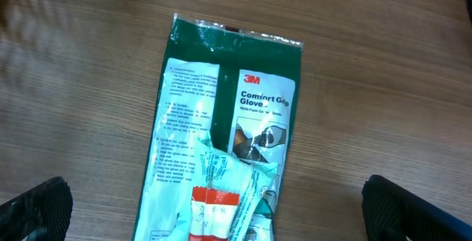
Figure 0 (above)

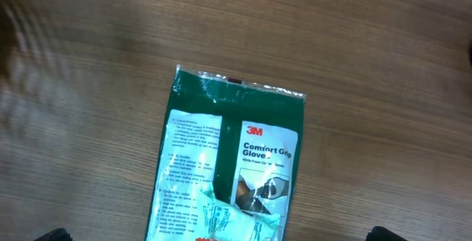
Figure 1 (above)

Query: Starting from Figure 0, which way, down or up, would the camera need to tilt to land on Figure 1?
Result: up
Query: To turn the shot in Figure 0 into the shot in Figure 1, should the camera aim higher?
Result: yes
